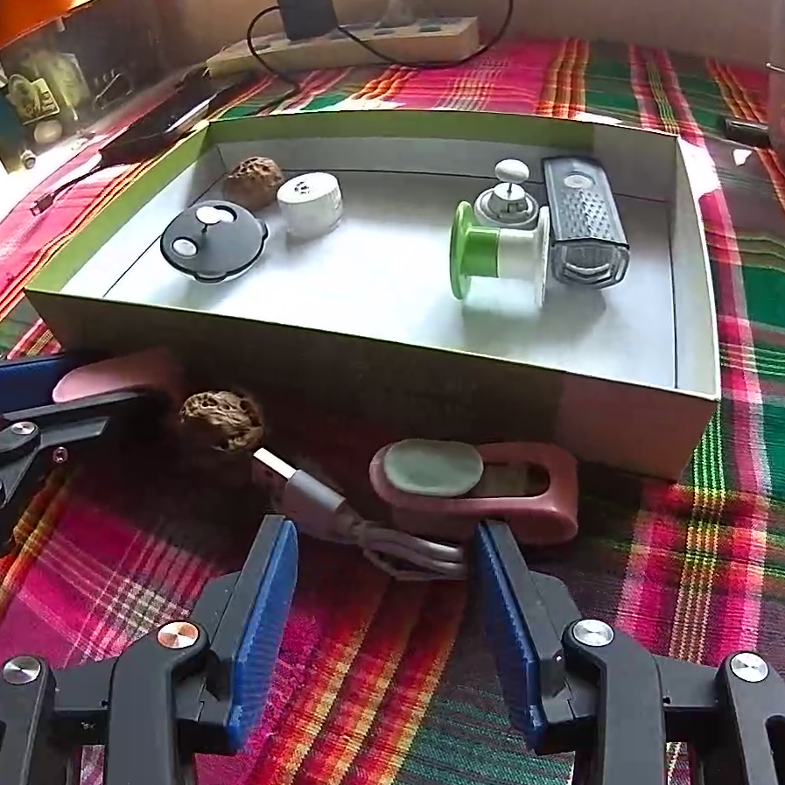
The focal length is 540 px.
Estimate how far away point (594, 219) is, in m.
0.168
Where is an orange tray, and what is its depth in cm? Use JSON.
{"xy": [30, 8], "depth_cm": 33.8}
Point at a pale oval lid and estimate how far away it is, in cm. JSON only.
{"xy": [418, 466], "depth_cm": 12.2}
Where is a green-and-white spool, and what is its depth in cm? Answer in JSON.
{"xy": [496, 253], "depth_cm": 16.5}
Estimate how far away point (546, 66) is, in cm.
35.1
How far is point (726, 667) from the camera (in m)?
0.063
